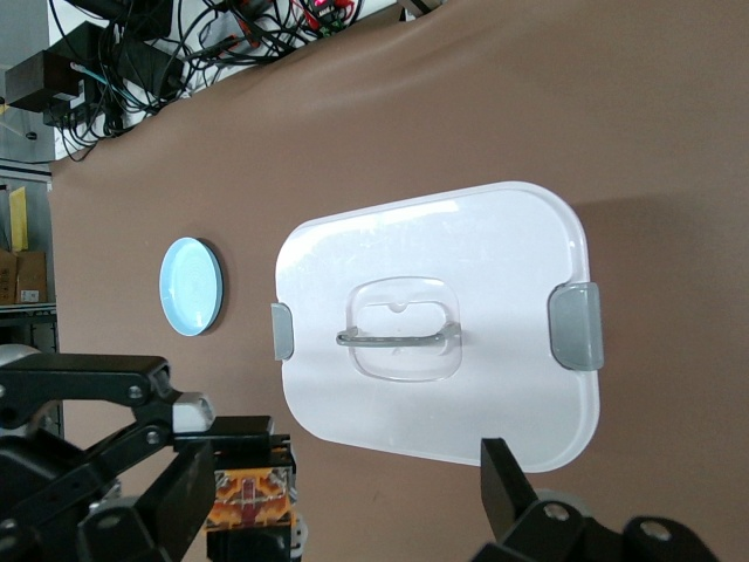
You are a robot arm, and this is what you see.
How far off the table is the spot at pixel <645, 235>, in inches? Approx. 0.0 inches.
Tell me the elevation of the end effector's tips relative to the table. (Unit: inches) Approx. 15.2 inches.
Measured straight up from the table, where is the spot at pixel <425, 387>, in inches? Approx. 6.1 inches.
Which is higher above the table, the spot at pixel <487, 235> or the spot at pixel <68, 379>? The spot at pixel <68, 379>.
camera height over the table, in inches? Approx. 20.3 inches.
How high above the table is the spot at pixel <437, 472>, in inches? Approx. 0.0 inches.
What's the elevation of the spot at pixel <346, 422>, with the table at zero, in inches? Approx. 6.0 inches.
